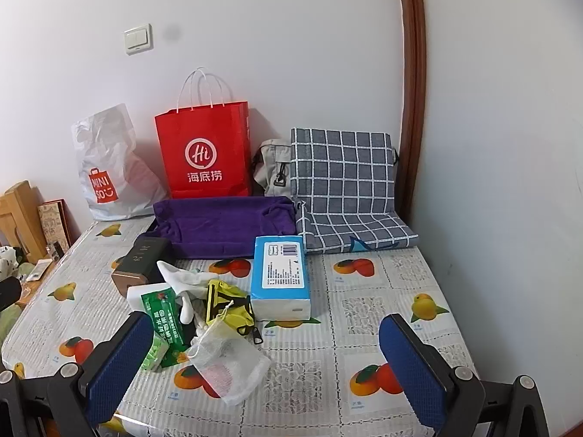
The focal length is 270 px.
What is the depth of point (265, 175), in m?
0.712
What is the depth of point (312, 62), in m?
0.624
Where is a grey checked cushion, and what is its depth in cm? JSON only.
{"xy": [341, 173], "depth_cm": 61.9}
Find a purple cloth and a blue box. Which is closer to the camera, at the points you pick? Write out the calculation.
Purple cloth: pixel (202, 227), depth ≈ 64.1 cm
Blue box: pixel (278, 278), depth ≈ 41.2 cm
Comparison: 41.2 < 64.1
Closer: blue box
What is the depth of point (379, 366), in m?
0.329
